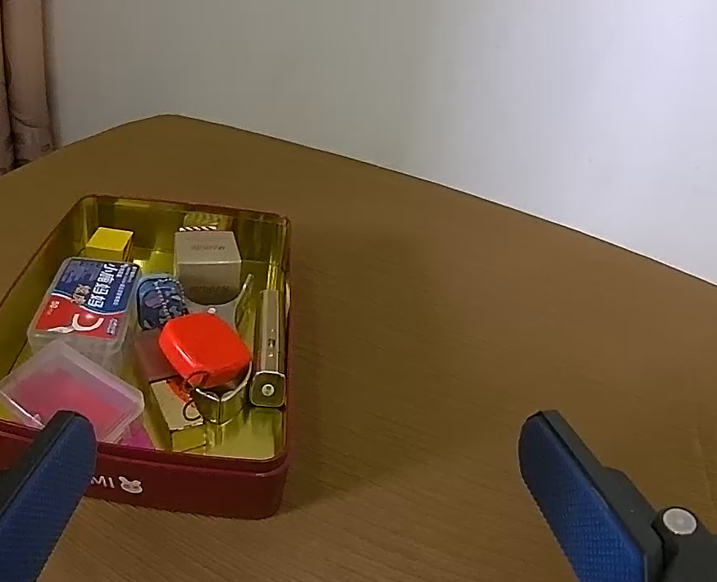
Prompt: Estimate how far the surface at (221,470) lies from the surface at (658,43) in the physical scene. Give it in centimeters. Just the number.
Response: 60.7

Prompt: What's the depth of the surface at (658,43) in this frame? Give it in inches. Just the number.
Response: 18.3

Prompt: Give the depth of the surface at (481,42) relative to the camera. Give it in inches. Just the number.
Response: 21.7

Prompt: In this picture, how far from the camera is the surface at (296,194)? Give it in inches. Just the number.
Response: 23.5

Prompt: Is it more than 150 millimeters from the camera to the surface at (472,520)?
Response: Yes.

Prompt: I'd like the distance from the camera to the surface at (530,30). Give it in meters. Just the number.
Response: 0.520

